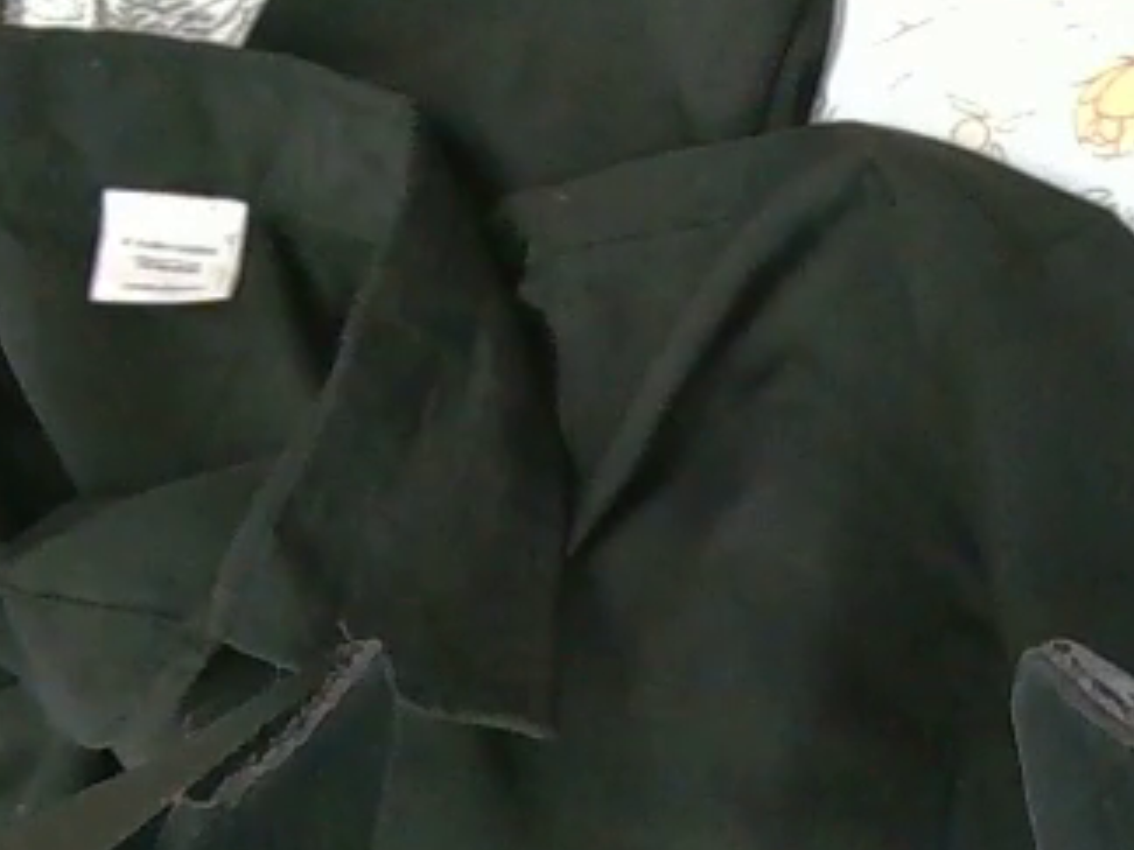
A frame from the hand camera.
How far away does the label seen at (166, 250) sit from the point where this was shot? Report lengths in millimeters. Approximately 320 millimeters
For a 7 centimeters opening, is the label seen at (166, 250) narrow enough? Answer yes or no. Yes
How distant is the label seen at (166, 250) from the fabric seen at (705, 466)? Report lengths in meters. Approximately 0.146 meters
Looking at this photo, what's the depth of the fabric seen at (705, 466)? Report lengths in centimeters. Approximately 27.0 centimeters
